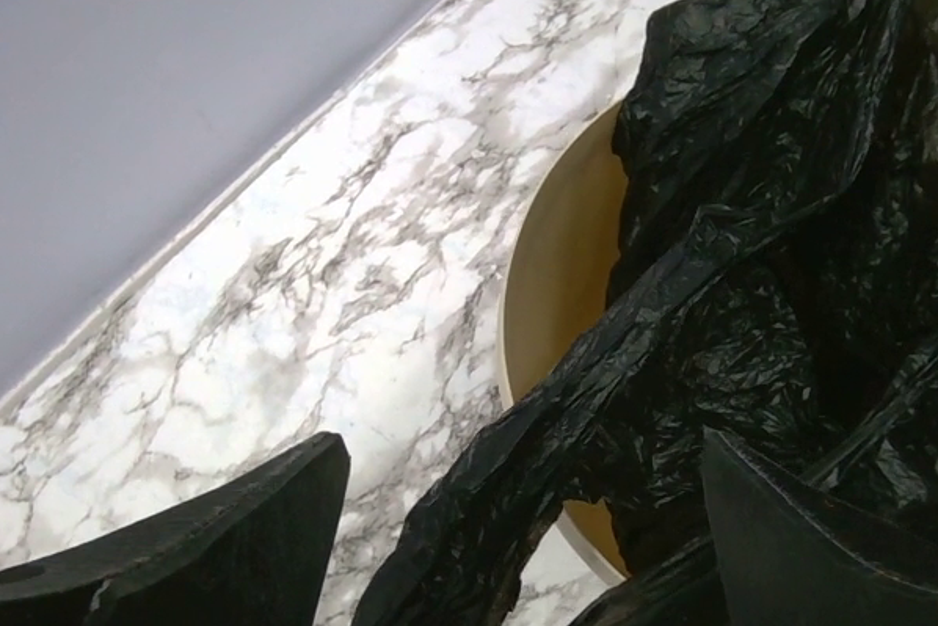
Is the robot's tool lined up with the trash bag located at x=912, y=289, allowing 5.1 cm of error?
Nope
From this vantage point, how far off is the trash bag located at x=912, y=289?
That's 21.0 cm.
